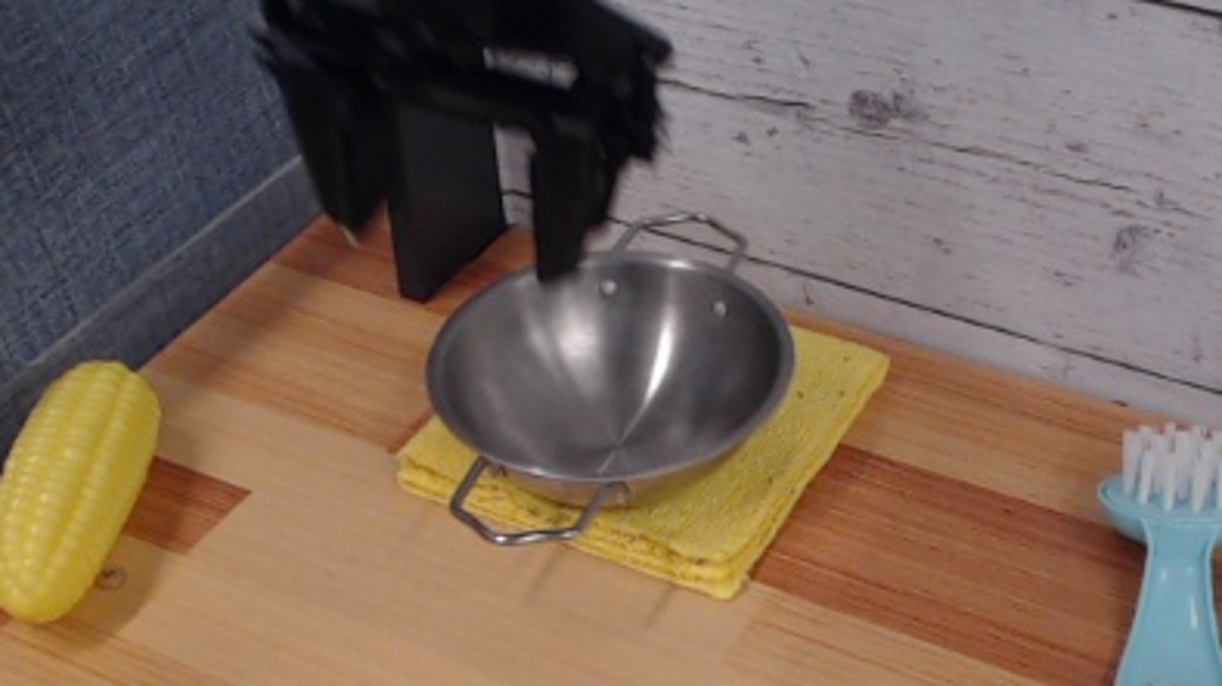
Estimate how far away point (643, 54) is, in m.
0.425
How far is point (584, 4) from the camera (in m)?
0.435
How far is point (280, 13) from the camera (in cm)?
44.6
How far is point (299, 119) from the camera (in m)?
0.452
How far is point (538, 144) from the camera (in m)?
0.436
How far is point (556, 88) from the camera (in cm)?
44.4
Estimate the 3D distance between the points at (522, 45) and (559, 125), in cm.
1.9
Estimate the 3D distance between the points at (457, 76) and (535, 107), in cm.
2.1
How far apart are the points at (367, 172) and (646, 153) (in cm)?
8.1
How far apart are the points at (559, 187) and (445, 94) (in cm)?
3.5
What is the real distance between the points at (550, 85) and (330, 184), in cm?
6.3
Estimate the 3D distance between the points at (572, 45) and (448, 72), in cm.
3.7
